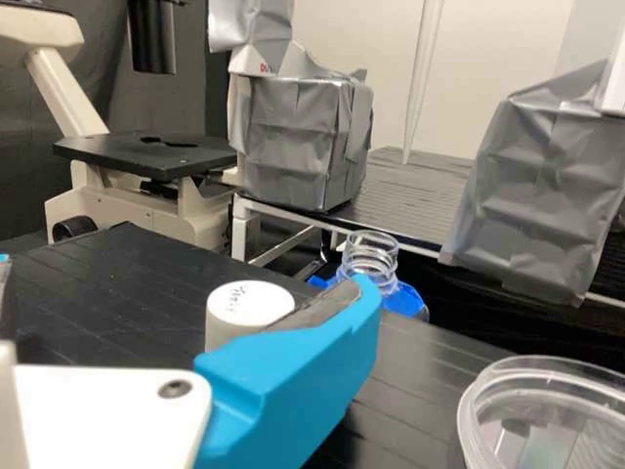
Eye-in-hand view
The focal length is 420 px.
The point at (444, 187) is how far from the cap at pixel (249, 306)? Use a full sentence.
As the crow flies, the cap at pixel (249, 306) to the point at (444, 187) is 42.3 centimeters.
The point at (483, 216) is how far from the point at (229, 172)? Use a full sentence.
As the crow flies, the point at (229, 172) to the point at (483, 216) is 25.8 centimeters.
The point at (363, 133) is how far from the point at (395, 112)? Use a full sentence.
As the crow flies, the point at (395, 112) to the point at (363, 133) is 44.3 centimeters.
The point at (315, 236) is how far from the point at (178, 112)? Use a full sentence.
As the crow flies, the point at (178, 112) to the point at (315, 236) is 76.4 centimeters.
the depth at the point at (315, 236)? Use a full sentence.
The distance from the camera to the point at (315, 236) comes out to 67.8 centimeters.
